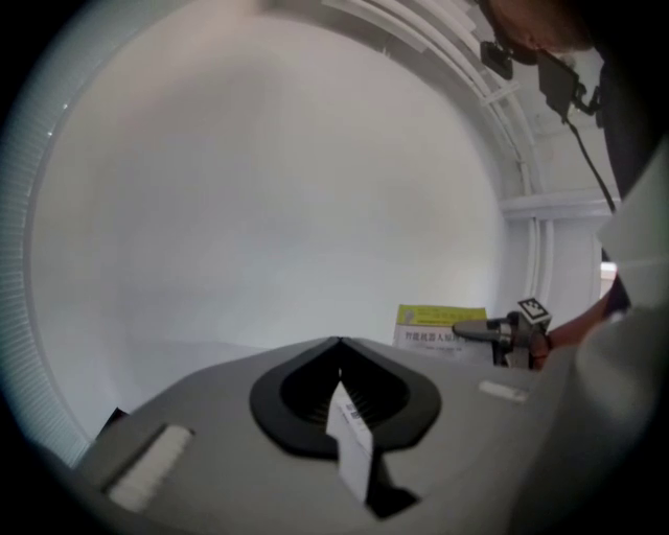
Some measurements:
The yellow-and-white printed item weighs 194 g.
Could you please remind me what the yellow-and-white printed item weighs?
194 g
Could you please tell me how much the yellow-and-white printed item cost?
I'm afraid the photo doesn't show what the yellow-and-white printed item cost.
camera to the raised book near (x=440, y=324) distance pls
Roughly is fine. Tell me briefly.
26cm, roughly.
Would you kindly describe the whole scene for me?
This is a fisheye view over a grey device with a black part in the middle, against a mostly plain white background. On the right, a person is partly visible beside a hand-held tool with a black-and-white marker, near a yellow-and-white item printed with Chinese characters. White pipes or trim run along the upper right.
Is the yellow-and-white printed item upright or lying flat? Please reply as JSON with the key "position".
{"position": "upright"}
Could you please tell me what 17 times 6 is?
It is 102.
